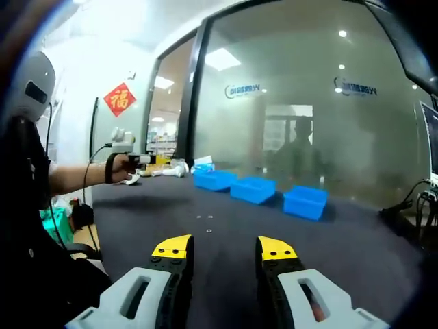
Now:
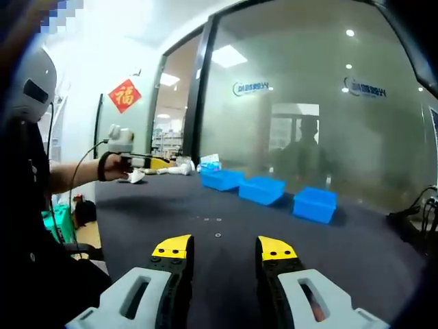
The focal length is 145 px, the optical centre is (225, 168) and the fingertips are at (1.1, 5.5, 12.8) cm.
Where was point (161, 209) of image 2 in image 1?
[157, 210]
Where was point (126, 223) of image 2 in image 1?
[124, 224]
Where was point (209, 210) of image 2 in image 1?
[204, 210]
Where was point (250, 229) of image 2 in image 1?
[243, 227]
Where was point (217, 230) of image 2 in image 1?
[209, 227]
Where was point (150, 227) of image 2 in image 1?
[147, 227]
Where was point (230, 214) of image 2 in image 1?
[224, 213]
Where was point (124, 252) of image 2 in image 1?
[122, 252]
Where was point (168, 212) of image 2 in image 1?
[164, 213]
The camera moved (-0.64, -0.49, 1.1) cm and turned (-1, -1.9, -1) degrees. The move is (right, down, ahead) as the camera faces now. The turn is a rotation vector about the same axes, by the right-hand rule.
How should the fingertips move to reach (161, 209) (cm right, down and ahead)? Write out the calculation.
Same point in image 1: (157, 210)
Lens distortion: too large to triangulate
Depth ≈ 32.5 cm
Right of the camera ≈ -16.0 cm
Down from the camera ≈ 10.0 cm
Offset = (right, down, depth) - fingertips = (-16.0, 10.0, 32.5) - (1.1, 5.5, 12.8) = (-17.1, 4.5, 19.7) cm
Between the fingers? no
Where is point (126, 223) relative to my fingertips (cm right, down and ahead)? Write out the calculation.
Same point in image 1: (124, 224)
Lens distortion: too large to triangulate
Depth ≈ 22.8 cm
Right of the camera ≈ -20.0 cm
Down from the camera ≈ 11.1 cm
Offset = (right, down, depth) - fingertips = (-20.0, 11.1, 22.8) - (1.1, 5.5, 12.8) = (-21.1, 5.6, 10.0) cm
Between the fingers? no
